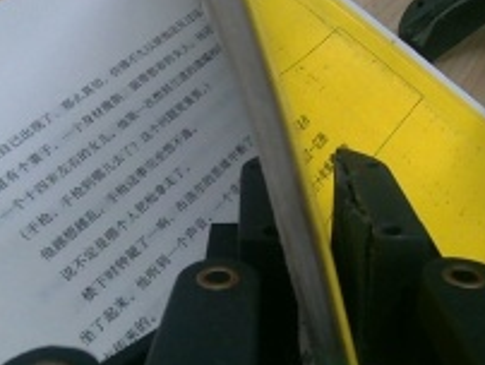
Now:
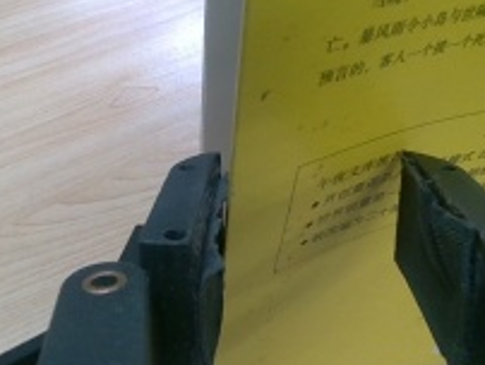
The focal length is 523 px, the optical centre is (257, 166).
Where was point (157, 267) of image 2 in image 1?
on the gripper
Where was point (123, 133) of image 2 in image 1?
out of view
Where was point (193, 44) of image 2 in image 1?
out of view
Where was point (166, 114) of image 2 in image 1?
out of view
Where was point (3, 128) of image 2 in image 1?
out of view
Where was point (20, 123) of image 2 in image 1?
out of view
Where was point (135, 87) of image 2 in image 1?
out of view
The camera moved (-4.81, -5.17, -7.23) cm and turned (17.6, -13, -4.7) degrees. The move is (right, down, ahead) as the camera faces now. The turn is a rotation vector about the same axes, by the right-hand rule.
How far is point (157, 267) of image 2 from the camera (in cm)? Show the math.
In image 1: it moves with the camera, so can't triangulate
Estimated depth ≈ 7.1 cm
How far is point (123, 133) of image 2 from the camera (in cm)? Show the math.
In image 1: out of view, so can't triangulate
Estimated depth ≈ 29.6 cm
